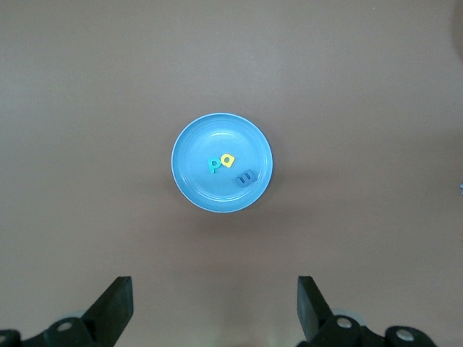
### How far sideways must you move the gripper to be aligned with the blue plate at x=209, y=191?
Left 4.0 centimeters

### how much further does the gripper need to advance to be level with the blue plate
41.2 centimeters

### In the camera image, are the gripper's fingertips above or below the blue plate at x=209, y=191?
Below

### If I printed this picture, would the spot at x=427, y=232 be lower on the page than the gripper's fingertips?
No

